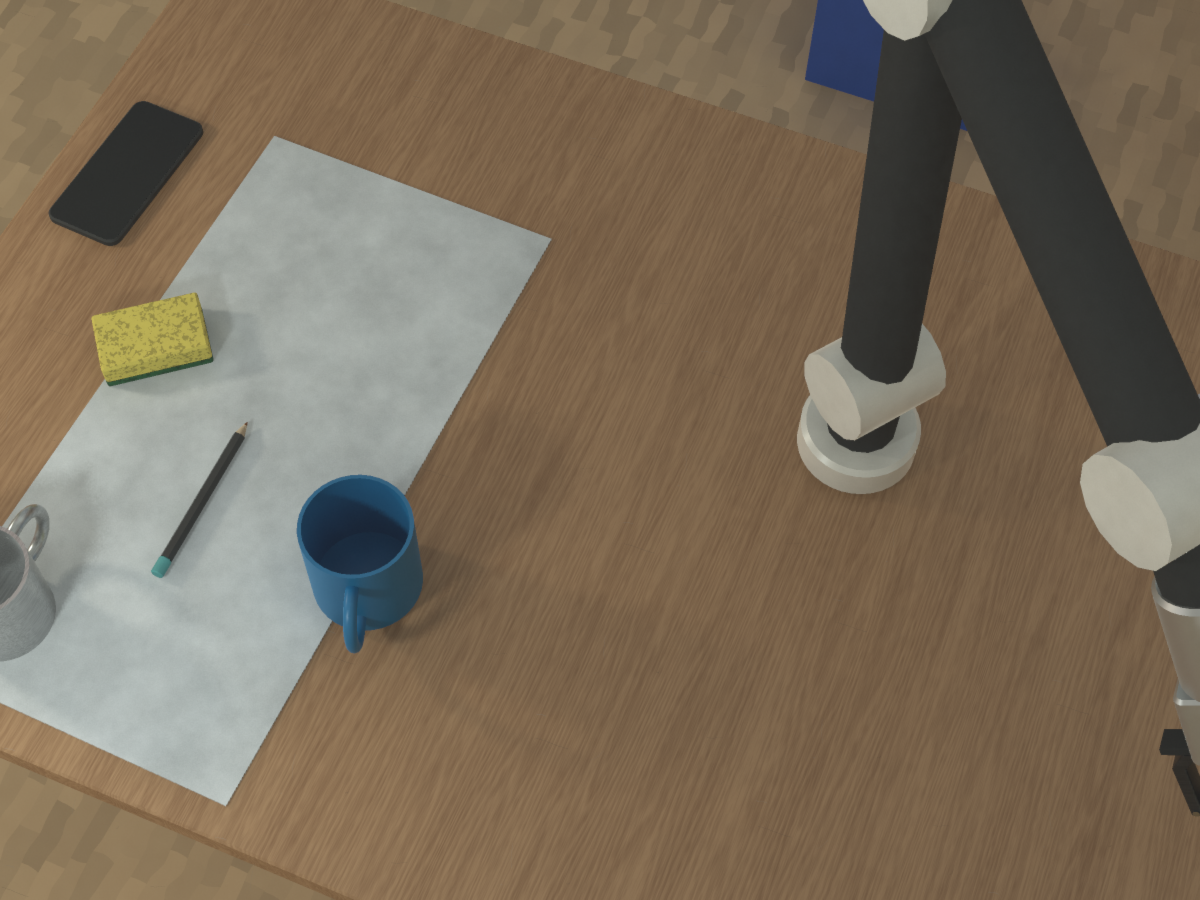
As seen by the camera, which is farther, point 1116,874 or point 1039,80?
point 1116,874

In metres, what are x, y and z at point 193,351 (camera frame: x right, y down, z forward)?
(-0.331, -0.080, 1.452)

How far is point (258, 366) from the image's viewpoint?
1.473 m

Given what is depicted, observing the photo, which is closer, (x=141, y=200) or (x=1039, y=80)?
(x=1039, y=80)

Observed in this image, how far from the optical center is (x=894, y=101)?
1.087 metres

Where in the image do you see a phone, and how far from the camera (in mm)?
(126, 173), 1563 mm

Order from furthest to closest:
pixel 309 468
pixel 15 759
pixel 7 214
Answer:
1. pixel 7 214
2. pixel 309 468
3. pixel 15 759

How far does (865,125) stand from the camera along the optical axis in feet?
8.857

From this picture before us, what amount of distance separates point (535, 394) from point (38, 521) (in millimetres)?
401

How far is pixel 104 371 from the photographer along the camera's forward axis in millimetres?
1441

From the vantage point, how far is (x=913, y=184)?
1.137m

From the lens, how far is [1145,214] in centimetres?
262.2

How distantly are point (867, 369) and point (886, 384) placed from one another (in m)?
0.022

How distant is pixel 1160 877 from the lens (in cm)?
127.0

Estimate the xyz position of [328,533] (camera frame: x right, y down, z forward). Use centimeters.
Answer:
(-20.8, 6.4, 136.7)

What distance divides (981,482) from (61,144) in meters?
1.726

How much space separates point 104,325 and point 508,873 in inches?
22.10

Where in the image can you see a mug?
(34,591)

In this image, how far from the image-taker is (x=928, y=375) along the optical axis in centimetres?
133.0
